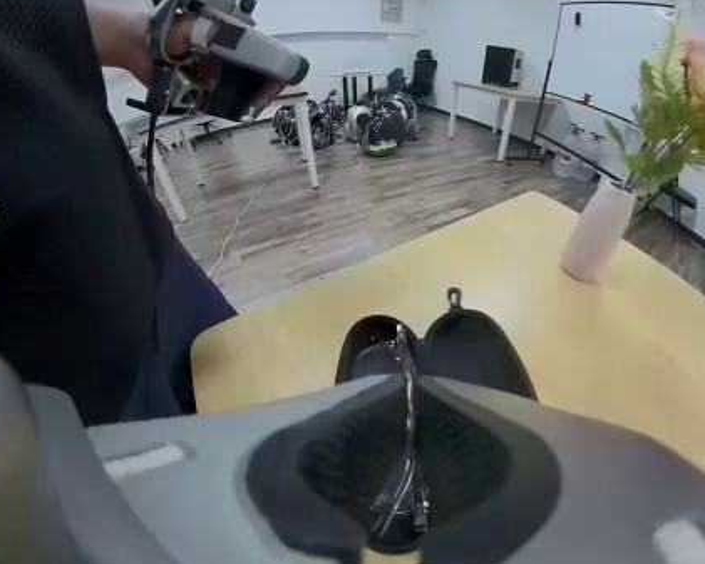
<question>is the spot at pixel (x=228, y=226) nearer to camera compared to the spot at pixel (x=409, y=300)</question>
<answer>no</answer>
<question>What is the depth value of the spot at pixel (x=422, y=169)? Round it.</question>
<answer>7 ft</answer>
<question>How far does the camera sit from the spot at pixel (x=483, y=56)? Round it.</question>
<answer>9 ft</answer>
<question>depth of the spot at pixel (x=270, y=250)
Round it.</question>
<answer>5 ft</answer>
